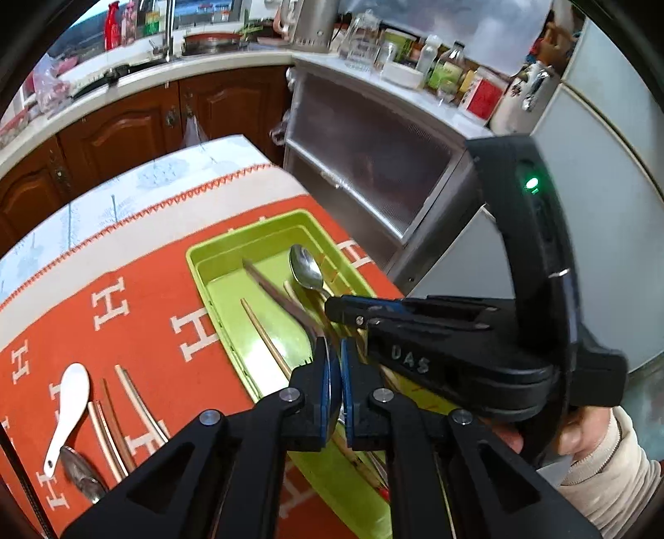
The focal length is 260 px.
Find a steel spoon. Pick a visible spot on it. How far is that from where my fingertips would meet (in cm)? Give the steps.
Where the fingertips would meet: at (330, 347), depth ≈ 13.1 cm
Steel spoon: at (307, 274), depth ≈ 20.3 cm
Forward = object depth − fingertip depth = 20.3 − 13.1 = 7.2 cm
Right of the fingertips ≈ -1.8 cm
Down from the fingertips ≈ -4.0 cm
Straight-line distance = √(forward² + right² + down²) = √(7.2² + (-1.8)² + (-4.0)²) = 8.4 cm
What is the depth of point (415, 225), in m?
0.589
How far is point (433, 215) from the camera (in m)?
0.554
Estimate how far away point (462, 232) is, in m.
0.525
